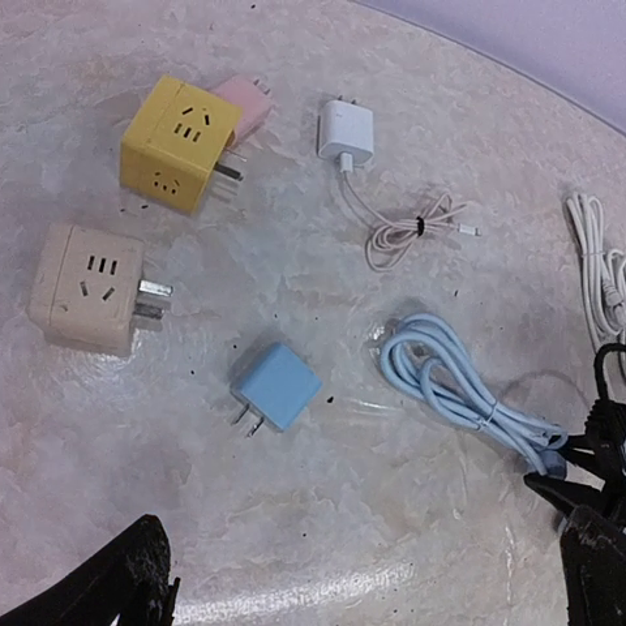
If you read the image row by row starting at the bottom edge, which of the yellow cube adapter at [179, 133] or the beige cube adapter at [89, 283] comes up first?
the beige cube adapter

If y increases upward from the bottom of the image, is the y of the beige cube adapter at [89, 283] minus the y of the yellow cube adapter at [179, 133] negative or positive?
negative

